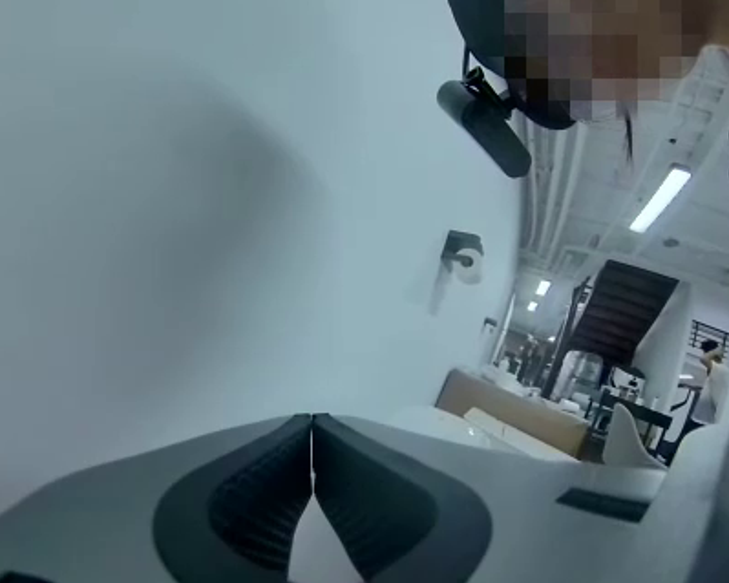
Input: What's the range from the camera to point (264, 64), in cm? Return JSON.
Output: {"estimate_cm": 23.1}
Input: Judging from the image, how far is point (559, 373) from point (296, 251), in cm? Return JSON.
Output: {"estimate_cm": 574.2}
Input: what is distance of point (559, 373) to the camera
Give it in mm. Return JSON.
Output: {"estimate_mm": 4546}
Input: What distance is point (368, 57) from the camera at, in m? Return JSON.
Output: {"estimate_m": 0.361}
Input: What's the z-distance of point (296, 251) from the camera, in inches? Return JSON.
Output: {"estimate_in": 13.8}
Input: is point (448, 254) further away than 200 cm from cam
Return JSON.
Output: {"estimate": false}
